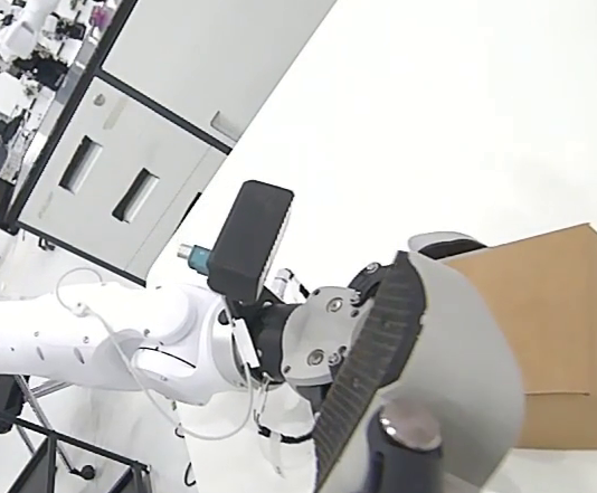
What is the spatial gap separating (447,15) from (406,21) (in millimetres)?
58

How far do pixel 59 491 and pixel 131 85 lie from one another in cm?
200.4

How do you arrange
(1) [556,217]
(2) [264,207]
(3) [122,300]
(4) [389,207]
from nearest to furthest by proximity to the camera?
1. (2) [264,207]
2. (1) [556,217]
3. (3) [122,300]
4. (4) [389,207]

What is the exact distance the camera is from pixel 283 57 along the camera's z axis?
1033mm

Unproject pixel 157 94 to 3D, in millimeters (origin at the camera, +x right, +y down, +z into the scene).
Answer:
(-263, -283, 984)

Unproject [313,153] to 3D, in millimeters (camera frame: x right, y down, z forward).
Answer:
(11, -105, 649)

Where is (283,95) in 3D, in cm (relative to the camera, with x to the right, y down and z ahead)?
(-2.6, -20.4, 76.4)

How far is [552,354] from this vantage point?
0.875 feet

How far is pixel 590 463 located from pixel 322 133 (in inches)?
17.19

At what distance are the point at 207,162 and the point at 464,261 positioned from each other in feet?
2.772

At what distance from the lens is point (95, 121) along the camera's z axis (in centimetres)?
96.8

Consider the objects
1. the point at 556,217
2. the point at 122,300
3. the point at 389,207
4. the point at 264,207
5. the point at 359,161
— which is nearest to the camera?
the point at 264,207

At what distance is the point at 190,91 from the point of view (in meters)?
1.005

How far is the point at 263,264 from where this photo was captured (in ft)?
0.993

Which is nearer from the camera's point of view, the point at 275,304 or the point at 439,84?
the point at 275,304

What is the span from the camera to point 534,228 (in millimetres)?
404

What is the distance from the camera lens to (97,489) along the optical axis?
195.4 cm

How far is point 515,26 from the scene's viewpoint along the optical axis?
508mm

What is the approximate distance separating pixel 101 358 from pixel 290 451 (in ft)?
0.603

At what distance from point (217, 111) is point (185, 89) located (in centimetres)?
7.7

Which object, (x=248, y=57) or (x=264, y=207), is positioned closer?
(x=264, y=207)

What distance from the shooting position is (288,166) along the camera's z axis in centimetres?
67.7

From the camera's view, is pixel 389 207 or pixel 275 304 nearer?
pixel 275 304
